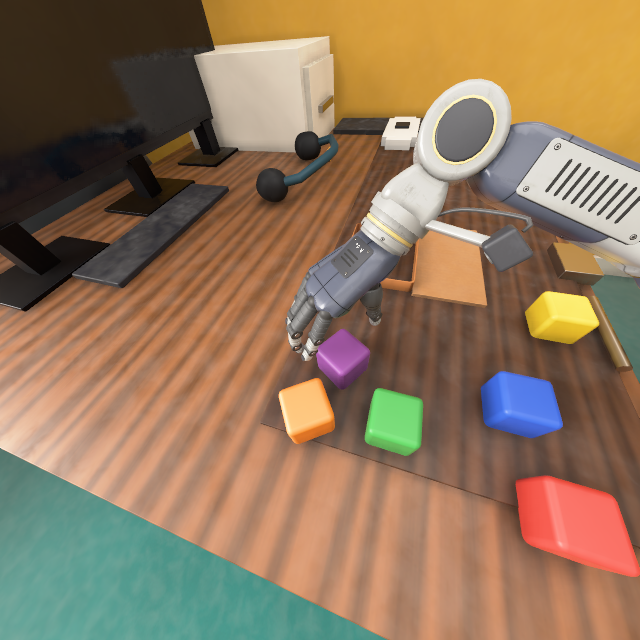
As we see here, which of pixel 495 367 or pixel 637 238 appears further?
pixel 495 367

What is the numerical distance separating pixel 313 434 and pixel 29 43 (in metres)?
1.036

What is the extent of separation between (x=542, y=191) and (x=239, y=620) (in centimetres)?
123.8

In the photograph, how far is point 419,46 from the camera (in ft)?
3.361

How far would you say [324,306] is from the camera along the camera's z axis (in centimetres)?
25.4

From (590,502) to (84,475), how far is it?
624 mm

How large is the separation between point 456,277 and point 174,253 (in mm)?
721

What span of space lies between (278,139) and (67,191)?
787 millimetres

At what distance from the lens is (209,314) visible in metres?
0.519

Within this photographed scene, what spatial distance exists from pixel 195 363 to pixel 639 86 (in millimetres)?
1860

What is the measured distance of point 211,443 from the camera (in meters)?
0.360

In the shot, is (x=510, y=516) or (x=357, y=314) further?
(x=357, y=314)

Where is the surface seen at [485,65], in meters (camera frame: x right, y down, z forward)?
(0.701, -1.077, 1.011)

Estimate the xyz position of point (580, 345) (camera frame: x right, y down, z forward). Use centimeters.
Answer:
(44.4, 4.3, 40.7)

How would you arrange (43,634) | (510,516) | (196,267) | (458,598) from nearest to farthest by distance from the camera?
(458,598) < (510,516) < (196,267) < (43,634)

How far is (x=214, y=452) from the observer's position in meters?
0.352

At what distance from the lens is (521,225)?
0.622 meters

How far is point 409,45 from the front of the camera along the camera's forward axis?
40.56 inches

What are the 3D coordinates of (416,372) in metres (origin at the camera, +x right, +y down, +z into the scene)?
(0.161, 0.087, 0.398)

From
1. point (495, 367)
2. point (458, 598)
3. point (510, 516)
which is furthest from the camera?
point (495, 367)

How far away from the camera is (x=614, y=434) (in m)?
0.325

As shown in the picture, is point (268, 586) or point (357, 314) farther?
point (268, 586)

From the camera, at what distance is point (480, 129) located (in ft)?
0.589
